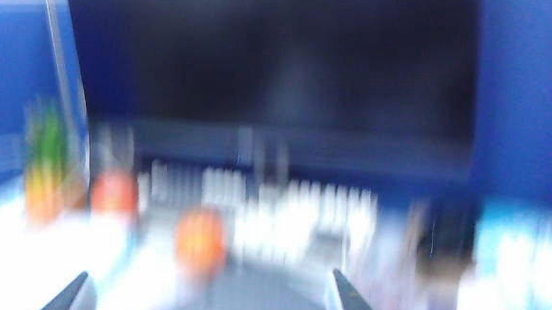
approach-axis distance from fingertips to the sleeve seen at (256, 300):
25.0 centimetres
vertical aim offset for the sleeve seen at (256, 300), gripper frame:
down 37.1 centimetres
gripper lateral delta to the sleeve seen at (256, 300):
right 0.9 centimetres
